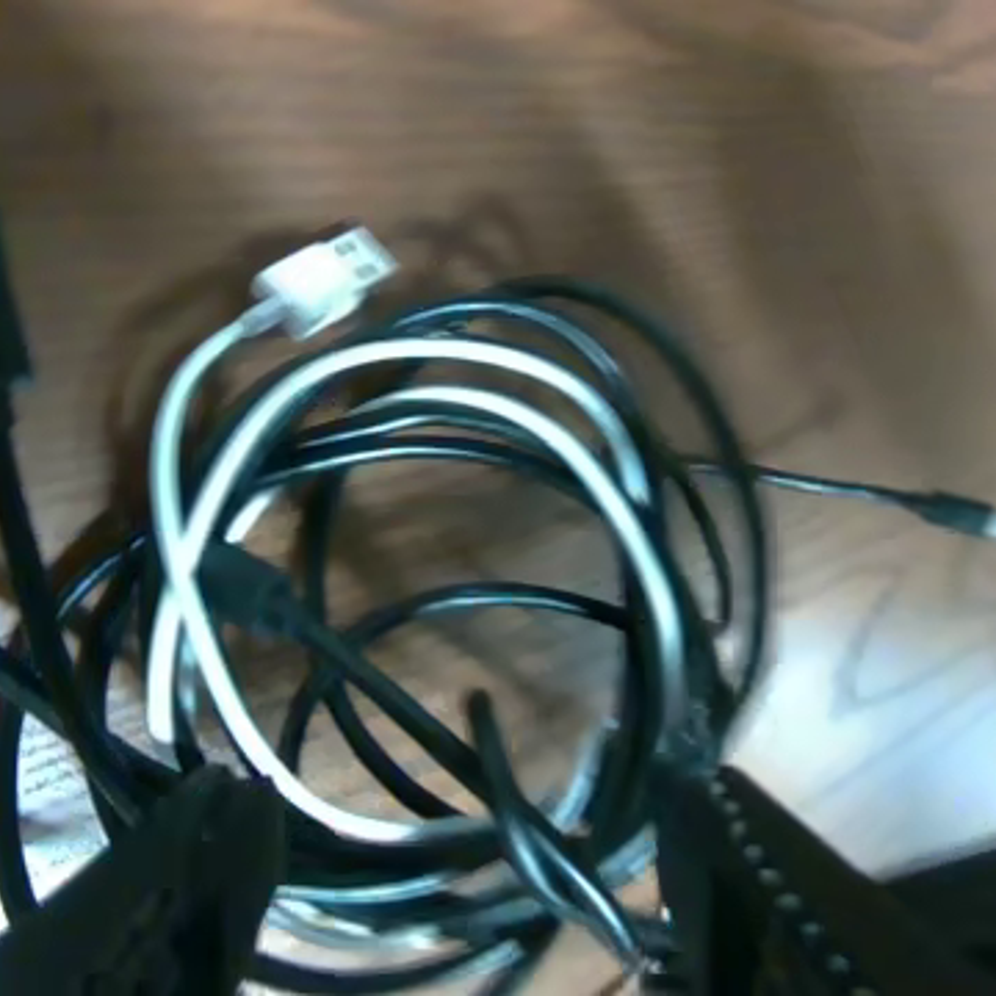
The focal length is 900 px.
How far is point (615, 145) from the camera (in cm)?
22.8
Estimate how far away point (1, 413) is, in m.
0.140
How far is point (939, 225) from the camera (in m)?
0.352
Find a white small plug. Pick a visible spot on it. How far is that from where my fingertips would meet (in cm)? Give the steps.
Where the fingertips would meet: at (464, 817), depth ~ 9.5 cm
White small plug: at (322, 278), depth ~ 17.1 cm
Forward = object depth - fingertip depth = 17.1 - 9.5 = 7.6 cm
Right of the fingertips ~ -2.8 cm
Down from the fingertips ~ -7.6 cm
Distance = sqrt(forward**2 + right**2 + down**2) = sqrt(7.6**2 + (-2.8)**2 + (-7.6)**2) = 11.1 cm
